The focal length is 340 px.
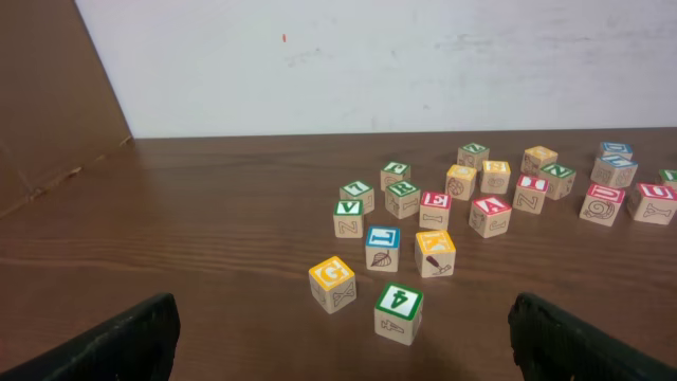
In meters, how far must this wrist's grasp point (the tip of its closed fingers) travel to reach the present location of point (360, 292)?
0.22

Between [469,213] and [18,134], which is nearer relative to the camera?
[469,213]

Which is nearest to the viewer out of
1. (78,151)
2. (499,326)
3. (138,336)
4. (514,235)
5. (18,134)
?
(138,336)

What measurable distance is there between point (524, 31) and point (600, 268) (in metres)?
0.36

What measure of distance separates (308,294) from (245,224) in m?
0.14

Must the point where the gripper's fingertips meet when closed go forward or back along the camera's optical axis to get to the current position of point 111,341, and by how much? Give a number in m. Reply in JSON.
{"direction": "back", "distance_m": 0.026}

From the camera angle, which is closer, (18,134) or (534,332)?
(534,332)

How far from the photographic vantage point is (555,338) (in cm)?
7.6

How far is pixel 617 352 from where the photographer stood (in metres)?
0.06

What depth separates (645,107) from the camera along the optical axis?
533mm

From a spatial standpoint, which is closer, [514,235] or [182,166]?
[514,235]

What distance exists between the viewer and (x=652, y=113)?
536mm

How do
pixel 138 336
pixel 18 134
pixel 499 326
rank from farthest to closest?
1. pixel 18 134
2. pixel 499 326
3. pixel 138 336

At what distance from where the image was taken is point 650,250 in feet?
1.06

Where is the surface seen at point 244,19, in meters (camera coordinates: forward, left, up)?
(0.547, 0.154, 0.274)

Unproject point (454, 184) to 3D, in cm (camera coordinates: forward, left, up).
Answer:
(41.2, -13.6, 0.7)

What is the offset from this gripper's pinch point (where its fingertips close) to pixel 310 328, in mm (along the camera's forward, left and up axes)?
(185, 24, -79)

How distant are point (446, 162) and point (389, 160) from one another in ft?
0.27

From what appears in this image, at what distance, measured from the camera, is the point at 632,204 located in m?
0.37

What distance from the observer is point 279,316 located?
292 millimetres

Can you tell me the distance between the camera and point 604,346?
0.06m

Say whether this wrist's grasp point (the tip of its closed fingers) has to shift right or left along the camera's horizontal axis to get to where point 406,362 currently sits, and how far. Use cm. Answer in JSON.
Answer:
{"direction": "right", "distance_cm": 4.9}

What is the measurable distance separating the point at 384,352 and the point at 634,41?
1.856 feet

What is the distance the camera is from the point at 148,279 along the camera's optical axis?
0.34m

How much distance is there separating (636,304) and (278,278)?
30.4 centimetres

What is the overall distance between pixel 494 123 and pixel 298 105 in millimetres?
337

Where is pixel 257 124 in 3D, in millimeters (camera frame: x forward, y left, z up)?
(639, 155, 124)
